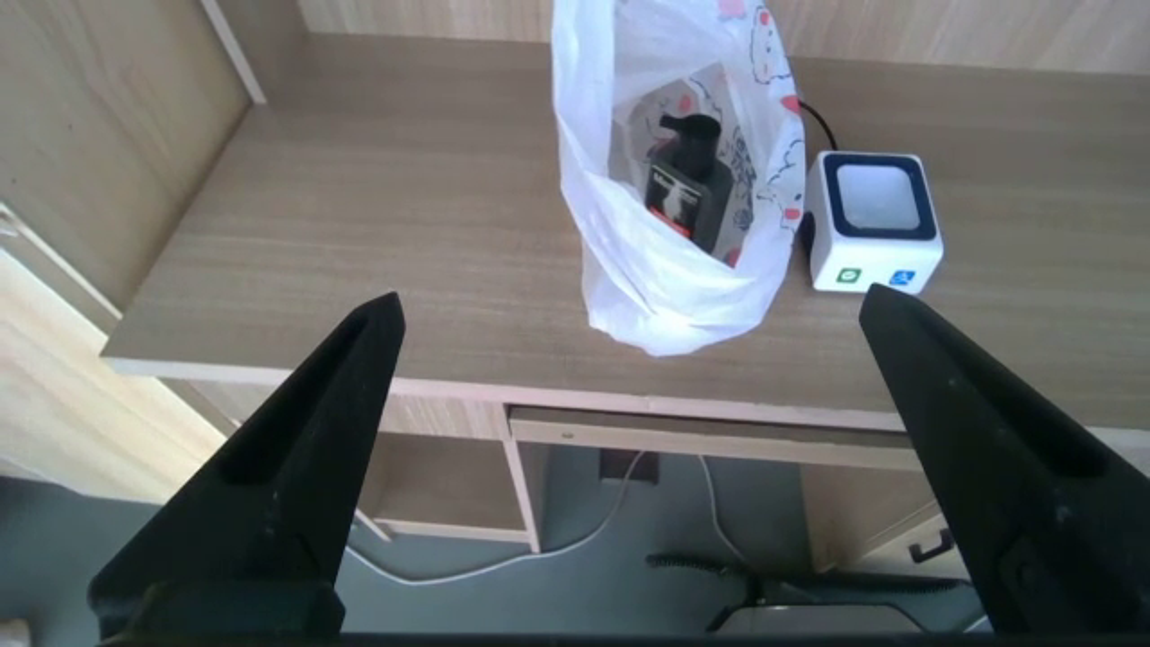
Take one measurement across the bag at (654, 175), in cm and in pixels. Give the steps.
True span ≈ 17.2 cm
Endpoints: (560, 179), (804, 170)
Apparent span = √((804 − 560)² + (179 − 170)²) = 244 px
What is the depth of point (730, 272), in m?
0.343
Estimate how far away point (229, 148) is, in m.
0.587
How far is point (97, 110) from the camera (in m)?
0.464
